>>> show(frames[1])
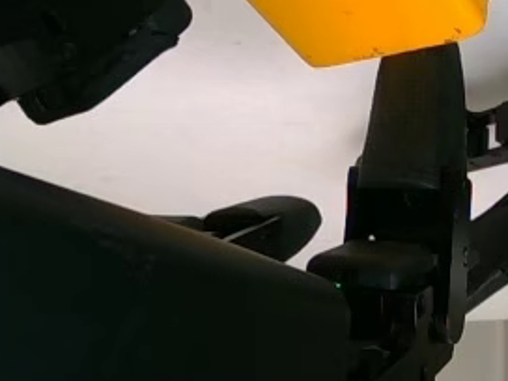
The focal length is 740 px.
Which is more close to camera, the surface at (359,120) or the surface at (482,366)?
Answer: The surface at (359,120)
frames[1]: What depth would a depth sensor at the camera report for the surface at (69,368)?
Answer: 6.6 centimetres
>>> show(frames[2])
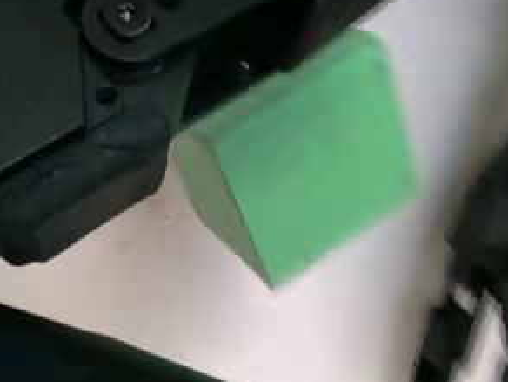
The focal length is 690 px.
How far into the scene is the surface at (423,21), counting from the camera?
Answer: 34.1 centimetres
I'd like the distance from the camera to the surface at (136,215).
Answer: 30.7 centimetres
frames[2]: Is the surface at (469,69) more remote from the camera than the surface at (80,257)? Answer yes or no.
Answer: Yes
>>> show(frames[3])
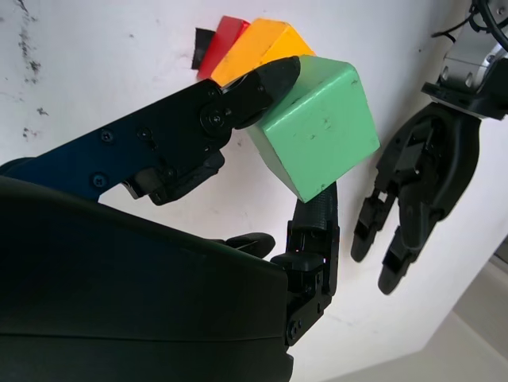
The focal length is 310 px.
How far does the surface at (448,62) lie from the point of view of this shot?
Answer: 27.2 centimetres
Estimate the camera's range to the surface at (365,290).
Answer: 52.8 centimetres
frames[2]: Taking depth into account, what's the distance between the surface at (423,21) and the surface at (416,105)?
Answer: 4.2 centimetres
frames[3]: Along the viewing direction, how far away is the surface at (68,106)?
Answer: 22.0 centimetres
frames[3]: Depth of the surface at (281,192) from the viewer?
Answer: 34.0 centimetres
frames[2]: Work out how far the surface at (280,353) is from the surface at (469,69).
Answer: 18.3 centimetres
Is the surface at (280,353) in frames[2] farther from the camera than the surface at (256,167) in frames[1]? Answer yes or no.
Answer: No
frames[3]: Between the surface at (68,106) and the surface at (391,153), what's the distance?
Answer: 28.2 centimetres
